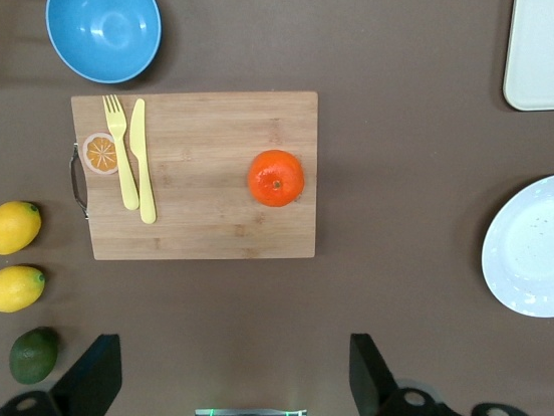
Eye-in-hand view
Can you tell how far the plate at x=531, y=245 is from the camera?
22.8 in.
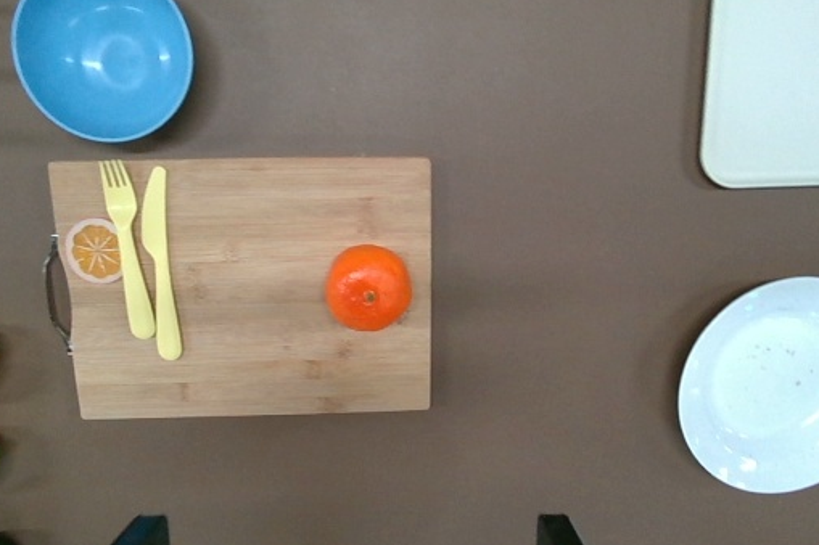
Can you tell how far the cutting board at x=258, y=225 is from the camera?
21.6 in.
